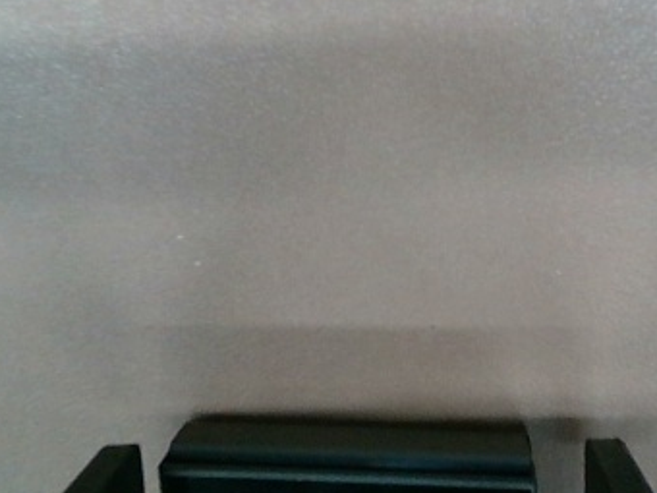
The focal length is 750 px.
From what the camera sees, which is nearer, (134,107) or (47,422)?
(134,107)

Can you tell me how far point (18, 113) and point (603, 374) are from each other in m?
0.127

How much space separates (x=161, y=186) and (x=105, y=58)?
1.05 inches

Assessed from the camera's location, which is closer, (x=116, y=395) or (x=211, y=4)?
(x=211, y=4)

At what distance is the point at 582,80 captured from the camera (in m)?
0.132

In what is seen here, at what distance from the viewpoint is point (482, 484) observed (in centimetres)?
13.9

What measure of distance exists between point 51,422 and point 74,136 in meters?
0.063

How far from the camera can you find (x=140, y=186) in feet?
0.501

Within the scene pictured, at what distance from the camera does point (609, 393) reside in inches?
5.83

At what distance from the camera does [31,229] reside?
15.9cm

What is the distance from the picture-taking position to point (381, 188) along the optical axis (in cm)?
14.5

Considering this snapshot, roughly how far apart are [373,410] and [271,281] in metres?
0.034

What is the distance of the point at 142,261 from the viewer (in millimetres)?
157

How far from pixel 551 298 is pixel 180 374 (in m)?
0.078

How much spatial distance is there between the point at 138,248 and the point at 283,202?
0.032 m

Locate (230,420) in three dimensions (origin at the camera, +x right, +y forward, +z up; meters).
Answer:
(-0.020, 0.164, -0.036)

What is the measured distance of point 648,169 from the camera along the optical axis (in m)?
0.134

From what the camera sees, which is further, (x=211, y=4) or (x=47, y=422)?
(x=47, y=422)

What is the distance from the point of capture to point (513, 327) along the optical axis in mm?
148

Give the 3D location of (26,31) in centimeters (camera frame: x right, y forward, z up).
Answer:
(-5.8, 14.8, 4.2)

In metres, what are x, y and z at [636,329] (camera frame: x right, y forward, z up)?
(0.061, 0.143, -0.016)
